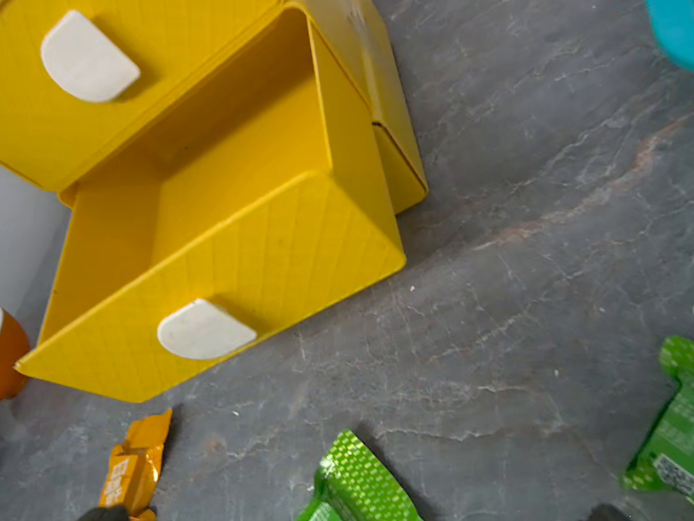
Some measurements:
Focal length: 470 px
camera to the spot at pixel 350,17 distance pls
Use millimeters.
296 mm.
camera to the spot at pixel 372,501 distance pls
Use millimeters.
240 mm.
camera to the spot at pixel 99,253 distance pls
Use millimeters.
293 mm.
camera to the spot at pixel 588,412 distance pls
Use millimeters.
206 mm.
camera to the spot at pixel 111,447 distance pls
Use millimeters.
396 mm.
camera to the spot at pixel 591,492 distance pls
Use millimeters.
193 mm.
